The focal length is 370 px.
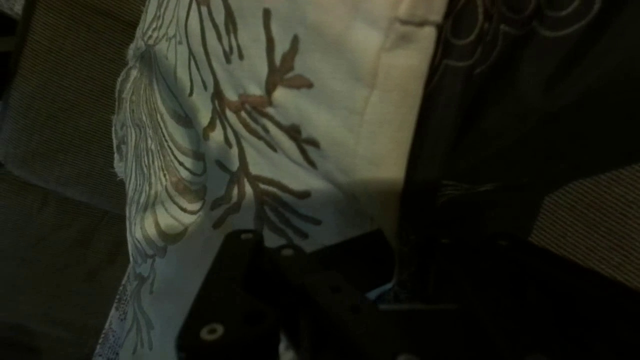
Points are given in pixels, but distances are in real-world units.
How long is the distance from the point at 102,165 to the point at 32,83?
16.8cm

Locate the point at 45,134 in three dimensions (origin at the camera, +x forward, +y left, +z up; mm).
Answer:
(640, 484, 83)

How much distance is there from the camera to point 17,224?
2.325ft

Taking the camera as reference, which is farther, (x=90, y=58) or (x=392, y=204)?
(x=90, y=58)

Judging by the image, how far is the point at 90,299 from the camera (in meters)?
0.806

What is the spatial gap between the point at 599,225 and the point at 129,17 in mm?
720

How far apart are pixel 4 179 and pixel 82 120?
0.200m

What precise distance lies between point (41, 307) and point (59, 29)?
582 mm

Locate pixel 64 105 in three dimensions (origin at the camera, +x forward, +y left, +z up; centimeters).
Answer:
(62.6, 44.0, 13.2)

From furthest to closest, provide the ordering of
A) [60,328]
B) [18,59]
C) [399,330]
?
[60,328] → [18,59] → [399,330]

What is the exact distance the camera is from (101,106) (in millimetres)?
638

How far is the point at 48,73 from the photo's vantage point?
0.607 m

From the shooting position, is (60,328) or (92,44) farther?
(60,328)

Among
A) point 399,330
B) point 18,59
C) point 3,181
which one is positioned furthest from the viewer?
point 3,181

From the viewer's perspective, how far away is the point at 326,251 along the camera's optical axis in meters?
0.119

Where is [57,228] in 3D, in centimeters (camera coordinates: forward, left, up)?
(72.7, 52.4, -9.2)

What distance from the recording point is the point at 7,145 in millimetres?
643

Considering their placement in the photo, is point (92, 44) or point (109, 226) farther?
point (109, 226)

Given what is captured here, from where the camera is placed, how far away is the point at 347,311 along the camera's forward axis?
3.36 inches

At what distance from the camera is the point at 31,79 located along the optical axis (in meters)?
0.607

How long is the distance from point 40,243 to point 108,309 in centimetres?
20.4

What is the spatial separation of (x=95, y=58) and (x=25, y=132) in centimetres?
18.3

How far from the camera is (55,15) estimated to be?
581 millimetres
